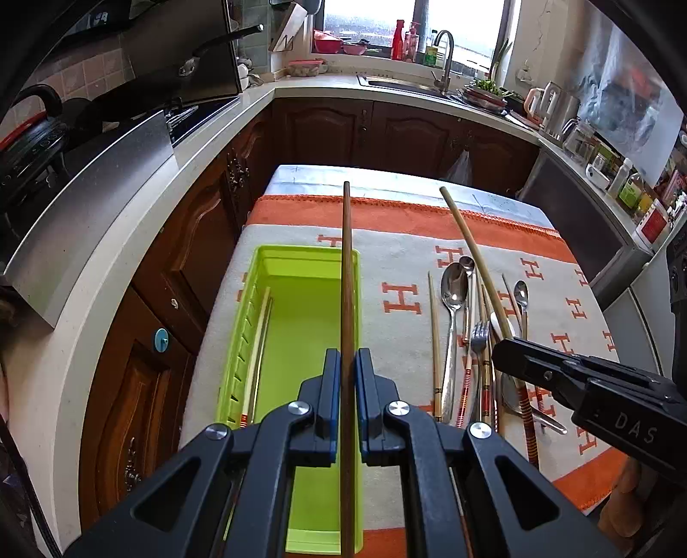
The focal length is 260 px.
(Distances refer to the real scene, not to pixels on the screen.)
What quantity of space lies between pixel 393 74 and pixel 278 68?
0.611 m

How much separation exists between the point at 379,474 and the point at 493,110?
133.9cm

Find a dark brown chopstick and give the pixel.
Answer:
(347, 279)

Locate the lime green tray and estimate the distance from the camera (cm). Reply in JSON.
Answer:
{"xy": [309, 326], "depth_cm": 28.5}

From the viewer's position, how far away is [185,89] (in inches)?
22.06

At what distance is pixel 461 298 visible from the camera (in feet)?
1.021

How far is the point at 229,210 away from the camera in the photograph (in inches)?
22.67

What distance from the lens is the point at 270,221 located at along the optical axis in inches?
15.20

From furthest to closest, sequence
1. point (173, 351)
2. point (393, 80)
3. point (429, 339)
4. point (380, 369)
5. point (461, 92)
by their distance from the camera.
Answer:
point (393, 80) → point (461, 92) → point (173, 351) → point (429, 339) → point (380, 369)

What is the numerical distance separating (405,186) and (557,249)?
1.201 feet

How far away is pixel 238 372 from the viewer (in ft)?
0.738

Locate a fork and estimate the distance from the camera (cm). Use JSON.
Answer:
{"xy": [479, 337], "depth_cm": 27.2}

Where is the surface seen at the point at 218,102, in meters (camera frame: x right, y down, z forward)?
(-0.353, -0.539, 0.552)

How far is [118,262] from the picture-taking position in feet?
0.676

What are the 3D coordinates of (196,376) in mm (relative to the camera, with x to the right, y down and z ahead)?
(-154, 91, 239)

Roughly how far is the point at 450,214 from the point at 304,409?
1.462 feet

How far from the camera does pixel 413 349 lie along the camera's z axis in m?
0.278

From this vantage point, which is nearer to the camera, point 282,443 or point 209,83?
point 282,443

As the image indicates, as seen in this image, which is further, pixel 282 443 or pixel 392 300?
pixel 392 300

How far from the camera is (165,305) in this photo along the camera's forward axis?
33.9cm
